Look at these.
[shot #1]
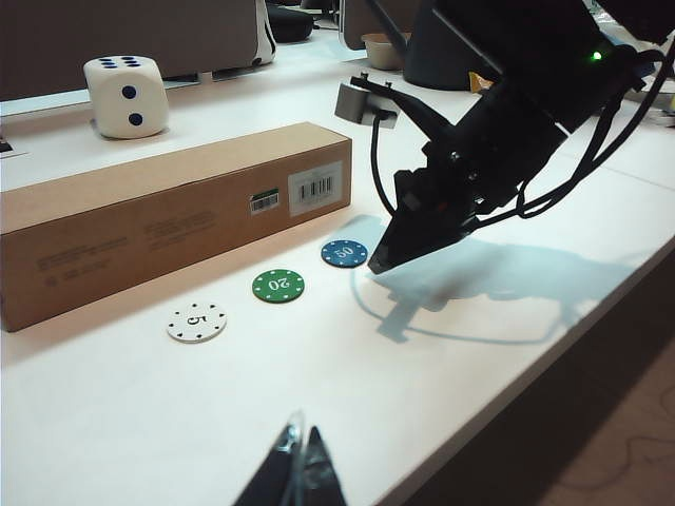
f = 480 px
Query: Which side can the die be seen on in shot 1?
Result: left
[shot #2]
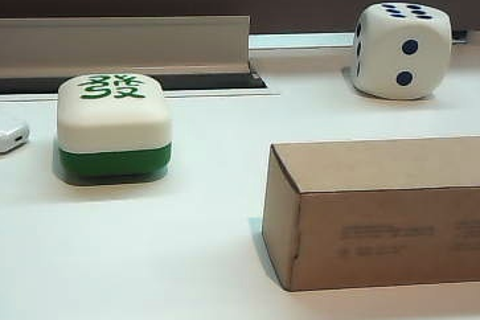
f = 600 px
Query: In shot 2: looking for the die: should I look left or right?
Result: right
